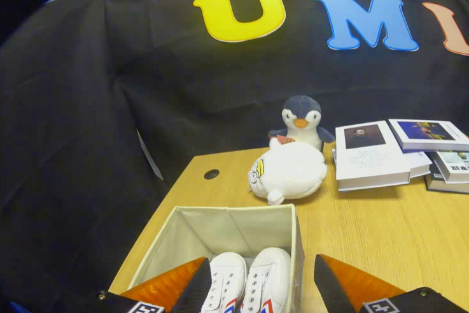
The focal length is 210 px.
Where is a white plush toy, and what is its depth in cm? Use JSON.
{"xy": [288, 172], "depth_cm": 45.3}
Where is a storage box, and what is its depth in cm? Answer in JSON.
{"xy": [203, 231], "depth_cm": 34.1}
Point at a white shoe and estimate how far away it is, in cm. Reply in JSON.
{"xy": [226, 290], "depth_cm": 28.2}
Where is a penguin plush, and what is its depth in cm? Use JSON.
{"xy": [302, 108], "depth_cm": 48.5}
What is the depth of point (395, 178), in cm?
37.9
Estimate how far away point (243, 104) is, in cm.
72.7
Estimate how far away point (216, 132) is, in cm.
82.2
